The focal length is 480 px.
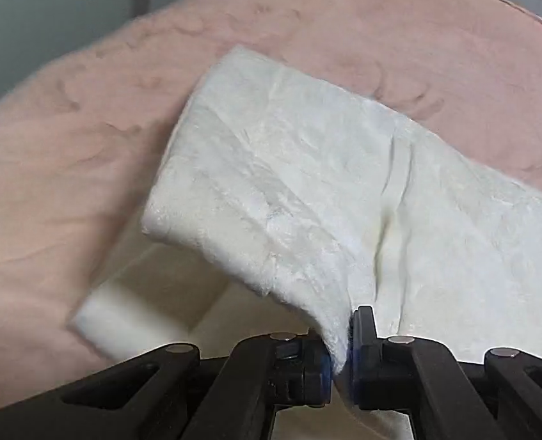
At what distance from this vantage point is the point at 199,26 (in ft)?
1.18

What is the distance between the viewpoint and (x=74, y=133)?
0.26 metres

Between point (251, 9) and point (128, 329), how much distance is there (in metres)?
0.31

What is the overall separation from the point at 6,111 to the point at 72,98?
45 mm

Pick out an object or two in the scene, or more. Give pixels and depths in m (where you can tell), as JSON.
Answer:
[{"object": "pink blanket", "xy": [32, 172], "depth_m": 0.237}, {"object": "white pants", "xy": [415, 218]}]

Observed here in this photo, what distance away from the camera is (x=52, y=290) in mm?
199

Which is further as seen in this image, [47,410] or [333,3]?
[333,3]

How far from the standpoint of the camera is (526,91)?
18.76 inches

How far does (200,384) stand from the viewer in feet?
0.32

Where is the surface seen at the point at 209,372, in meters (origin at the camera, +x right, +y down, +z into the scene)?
(-0.014, 0.033, 0.100)

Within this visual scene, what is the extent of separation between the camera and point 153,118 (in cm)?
28.1

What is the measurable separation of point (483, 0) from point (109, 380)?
80.7 centimetres

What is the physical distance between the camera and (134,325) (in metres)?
0.18

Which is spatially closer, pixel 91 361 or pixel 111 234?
pixel 91 361

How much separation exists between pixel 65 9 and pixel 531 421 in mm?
827

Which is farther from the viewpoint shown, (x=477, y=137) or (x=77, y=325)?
(x=477, y=137)

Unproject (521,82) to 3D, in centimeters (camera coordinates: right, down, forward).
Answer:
(28.4, -16.0, 48.6)

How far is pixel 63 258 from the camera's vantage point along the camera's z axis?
0.21 meters
